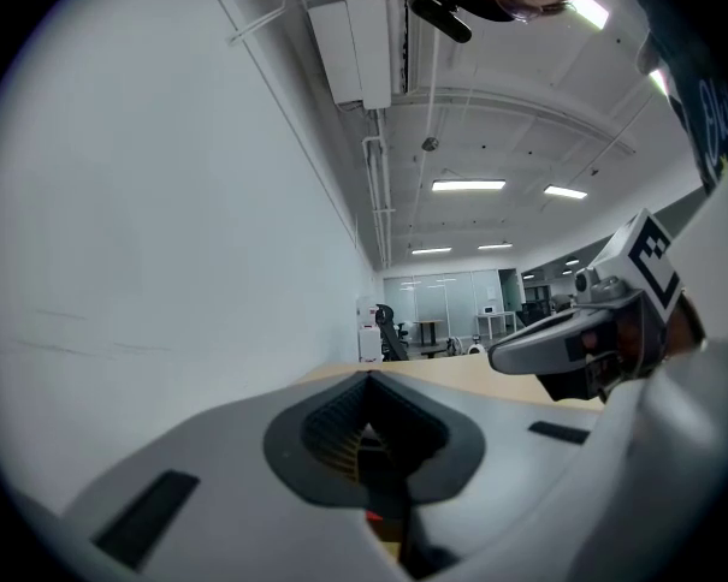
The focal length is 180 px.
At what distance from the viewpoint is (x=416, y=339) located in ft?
15.90

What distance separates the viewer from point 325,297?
4.275ft

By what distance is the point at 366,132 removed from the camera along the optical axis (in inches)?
78.70

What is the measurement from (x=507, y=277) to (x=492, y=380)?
5.70m

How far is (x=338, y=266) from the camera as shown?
5.644 feet

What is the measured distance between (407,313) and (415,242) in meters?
2.10

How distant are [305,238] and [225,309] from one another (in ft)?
2.22

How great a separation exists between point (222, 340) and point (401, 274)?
492.3 centimetres

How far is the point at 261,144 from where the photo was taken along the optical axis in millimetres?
573

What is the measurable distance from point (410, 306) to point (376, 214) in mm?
2957

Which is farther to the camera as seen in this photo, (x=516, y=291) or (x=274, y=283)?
(x=516, y=291)

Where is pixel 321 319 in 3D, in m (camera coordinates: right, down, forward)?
(-0.284, 0.192, 1.201)

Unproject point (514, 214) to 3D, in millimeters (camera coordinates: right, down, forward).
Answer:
(4207, -2109, 3964)

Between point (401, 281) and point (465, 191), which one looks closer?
point (465, 191)

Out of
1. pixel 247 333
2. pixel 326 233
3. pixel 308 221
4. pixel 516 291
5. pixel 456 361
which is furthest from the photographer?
pixel 516 291

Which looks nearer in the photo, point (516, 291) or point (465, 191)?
point (465, 191)

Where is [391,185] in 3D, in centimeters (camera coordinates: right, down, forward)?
(53.4, -203.0, 316.3)

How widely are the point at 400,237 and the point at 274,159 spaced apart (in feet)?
16.18

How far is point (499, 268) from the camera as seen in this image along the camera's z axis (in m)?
4.59

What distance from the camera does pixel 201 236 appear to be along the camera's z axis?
37.1cm

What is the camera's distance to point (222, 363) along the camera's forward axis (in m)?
0.41

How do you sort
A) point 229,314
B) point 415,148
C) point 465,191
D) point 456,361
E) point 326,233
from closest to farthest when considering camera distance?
1. point 229,314
2. point 456,361
3. point 326,233
4. point 415,148
5. point 465,191

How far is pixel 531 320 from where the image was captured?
211.3 cm
